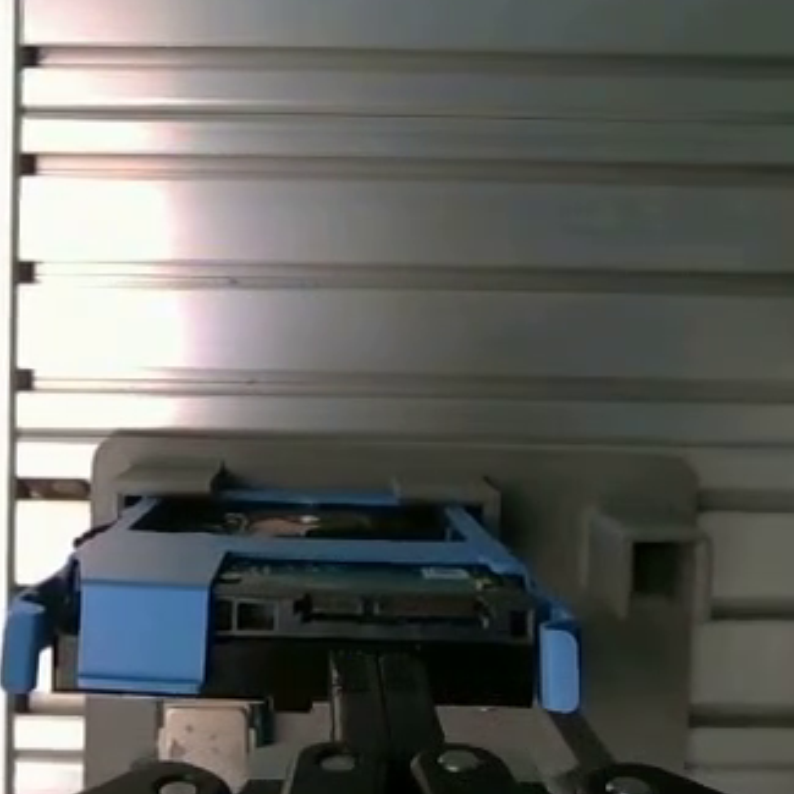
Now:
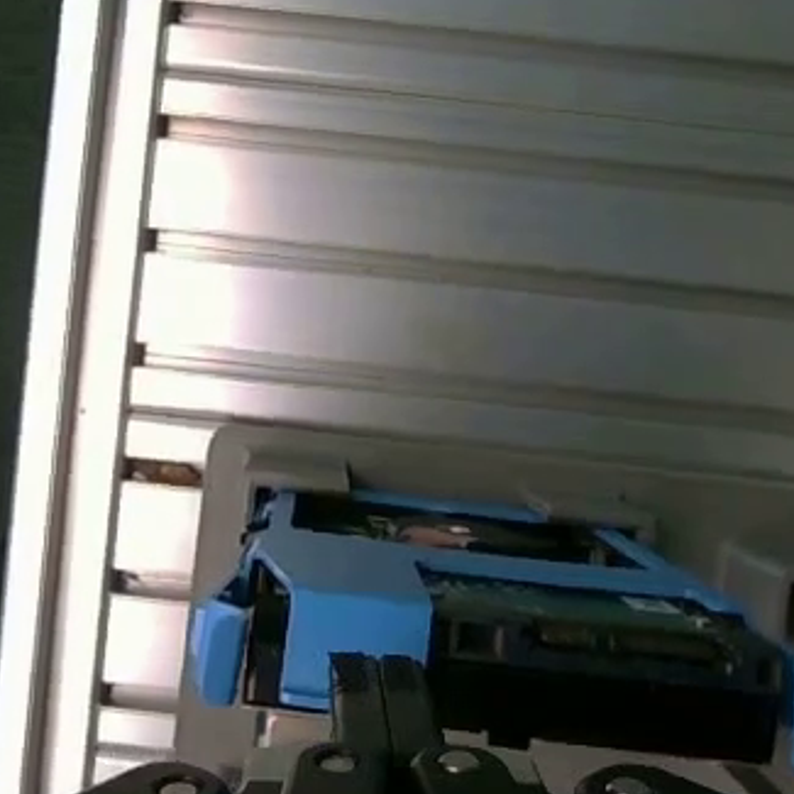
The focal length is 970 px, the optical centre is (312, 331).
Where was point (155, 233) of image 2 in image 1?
[30, 265]
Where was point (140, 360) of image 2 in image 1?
[26, 385]
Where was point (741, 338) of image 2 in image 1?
[590, 315]
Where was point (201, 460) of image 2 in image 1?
[87, 474]
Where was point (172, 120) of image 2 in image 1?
[37, 158]
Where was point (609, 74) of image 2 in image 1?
[443, 77]
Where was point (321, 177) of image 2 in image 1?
[180, 198]
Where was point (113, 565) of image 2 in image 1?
[15, 581]
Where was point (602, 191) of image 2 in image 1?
[446, 188]
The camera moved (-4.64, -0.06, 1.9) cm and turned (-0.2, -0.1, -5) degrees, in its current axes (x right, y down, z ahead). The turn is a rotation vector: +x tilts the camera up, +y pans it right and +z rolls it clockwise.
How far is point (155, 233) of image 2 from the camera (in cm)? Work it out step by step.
In image 1: (30, 265)
Lens distortion: small
Without the rotation = (30, 265) rotated by (0.2, 0.1, 5) degrees = (39, 237)
Parallax in x = 39 - 155 = -116 px
Pixels from centre = 39 - 312 = -273 px
Depth = (focal length * move right - pixels from centre * move ahead) / parallax = (970 * (-4.64) - (-273) * 1.9) / (-116) = (-4500.8 - (-518.7)) / (-116) = -3982.1 / (-116) = 34.3 cm
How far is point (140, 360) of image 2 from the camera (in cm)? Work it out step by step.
In image 1: (26, 385)
Lens distortion: small
Without the rotation = (26, 385) rotated by (0.2, 0.1, 5) degrees = (24, 357)
Parallax in x = 24 - 140 = -116 px
Pixels from centre = 24 - 312 = -288 px
Depth = (focal length * move right - pixels from centre * move ahead) / parallax = (970 * (-4.64) - (-288) * 1.9) / (-116) = (-4500.8 - (-547.2)) / (-116) = -3953.6 / (-116) = 34.1 cm
